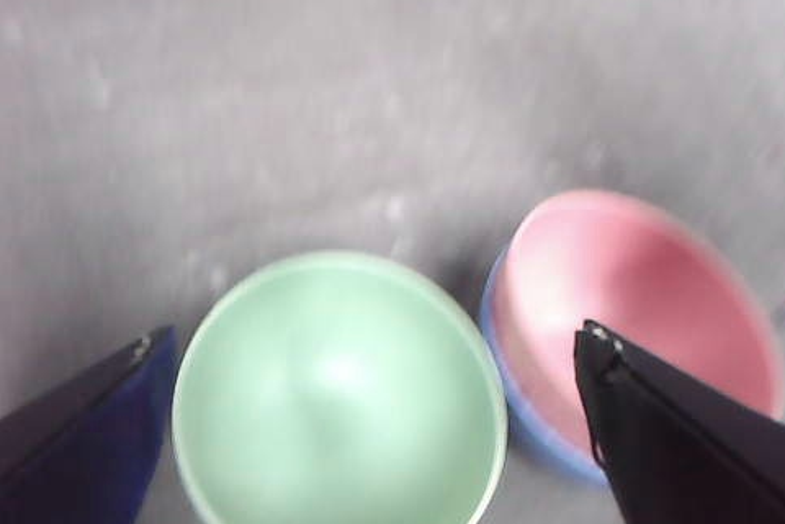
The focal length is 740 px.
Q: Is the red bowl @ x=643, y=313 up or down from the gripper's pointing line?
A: down
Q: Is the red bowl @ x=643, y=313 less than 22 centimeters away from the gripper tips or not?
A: no
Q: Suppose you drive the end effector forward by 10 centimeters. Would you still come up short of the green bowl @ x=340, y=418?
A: yes
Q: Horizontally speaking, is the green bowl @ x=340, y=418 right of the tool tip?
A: no
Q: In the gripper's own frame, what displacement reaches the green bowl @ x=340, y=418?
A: left by 2.0 centimeters / down by 18.3 centimeters / forward by 22.3 centimeters
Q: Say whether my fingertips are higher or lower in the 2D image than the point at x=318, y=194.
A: lower
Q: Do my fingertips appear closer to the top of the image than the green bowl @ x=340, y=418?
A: yes
